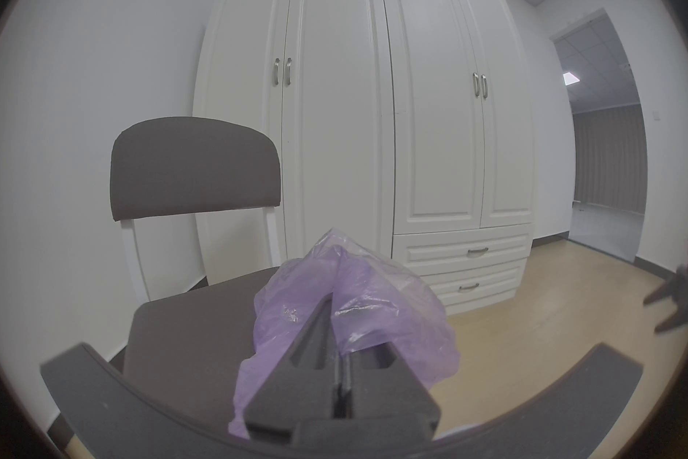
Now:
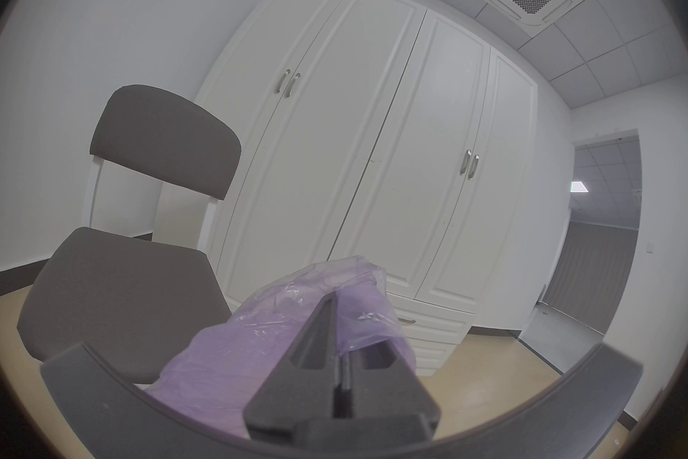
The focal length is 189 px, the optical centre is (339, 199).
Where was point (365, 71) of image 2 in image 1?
[352, 32]
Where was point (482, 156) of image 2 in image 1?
[487, 74]
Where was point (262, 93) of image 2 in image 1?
[261, 91]
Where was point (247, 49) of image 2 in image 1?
[223, 58]
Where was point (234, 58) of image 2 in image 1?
[214, 71]
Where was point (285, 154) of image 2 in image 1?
[312, 138]
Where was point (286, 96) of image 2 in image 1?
[287, 84]
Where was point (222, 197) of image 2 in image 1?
[278, 202]
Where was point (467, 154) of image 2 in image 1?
[474, 76]
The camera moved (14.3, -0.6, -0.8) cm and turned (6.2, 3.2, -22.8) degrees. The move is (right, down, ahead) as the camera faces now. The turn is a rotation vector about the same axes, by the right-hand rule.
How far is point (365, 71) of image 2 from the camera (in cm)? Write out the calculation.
Same point in image 1: (352, 32)
Lens distortion: too large to triangulate
Depth ≈ 65.5 cm
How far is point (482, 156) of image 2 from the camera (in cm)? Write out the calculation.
Same point in image 1: (487, 74)
Lens distortion: too large to triangulate
Depth ≈ 68.2 cm
